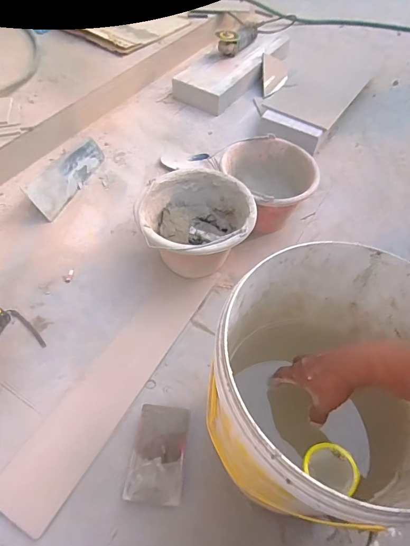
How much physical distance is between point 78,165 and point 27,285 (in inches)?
15.21

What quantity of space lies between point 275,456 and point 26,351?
0.597m

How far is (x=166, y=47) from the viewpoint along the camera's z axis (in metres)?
1.331

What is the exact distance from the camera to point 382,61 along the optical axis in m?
1.385

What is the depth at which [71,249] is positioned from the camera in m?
0.894

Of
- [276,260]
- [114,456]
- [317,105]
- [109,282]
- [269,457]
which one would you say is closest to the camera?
[269,457]

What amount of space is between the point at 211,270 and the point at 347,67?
3.429ft

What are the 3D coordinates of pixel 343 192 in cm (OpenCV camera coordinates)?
(40.0, -23.3, 105.9)

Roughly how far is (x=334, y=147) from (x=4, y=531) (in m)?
1.227

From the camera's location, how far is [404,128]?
48.44 inches

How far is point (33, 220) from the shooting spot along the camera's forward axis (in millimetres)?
945

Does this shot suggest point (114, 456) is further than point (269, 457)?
Yes

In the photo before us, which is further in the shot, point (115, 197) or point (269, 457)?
point (115, 197)

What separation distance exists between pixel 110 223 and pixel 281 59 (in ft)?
3.267

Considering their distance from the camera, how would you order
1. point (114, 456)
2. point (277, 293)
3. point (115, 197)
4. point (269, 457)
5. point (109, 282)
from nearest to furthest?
1. point (269, 457)
2. point (277, 293)
3. point (114, 456)
4. point (109, 282)
5. point (115, 197)

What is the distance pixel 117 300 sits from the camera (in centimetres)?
83.3

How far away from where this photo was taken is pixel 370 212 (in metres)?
1.015

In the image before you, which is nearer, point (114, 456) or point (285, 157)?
point (114, 456)

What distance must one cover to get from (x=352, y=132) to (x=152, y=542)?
1230mm

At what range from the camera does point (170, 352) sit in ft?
2.495

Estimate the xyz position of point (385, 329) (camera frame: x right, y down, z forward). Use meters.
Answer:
(0.270, 0.085, 0.548)

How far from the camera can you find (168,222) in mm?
823

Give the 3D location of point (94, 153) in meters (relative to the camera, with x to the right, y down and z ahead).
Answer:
(-0.324, -0.349, 1.071)
